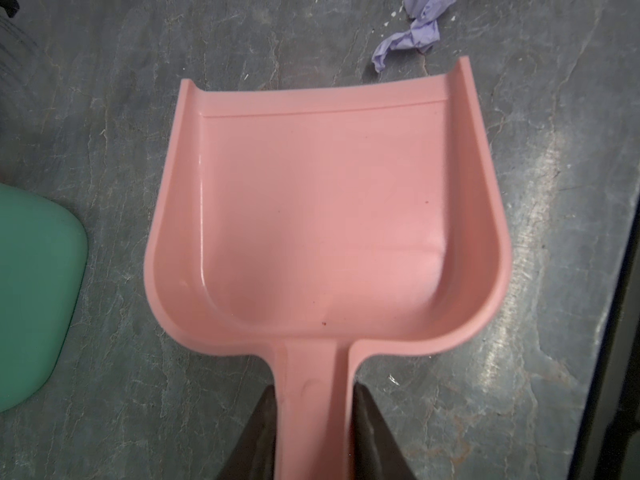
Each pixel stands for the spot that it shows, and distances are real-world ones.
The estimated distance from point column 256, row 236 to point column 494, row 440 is 18.2 cm.
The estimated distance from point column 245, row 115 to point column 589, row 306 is 22.9 cm.
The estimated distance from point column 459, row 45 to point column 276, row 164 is 16.8 cm.
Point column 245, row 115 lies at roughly 15.7 cm from the camera.
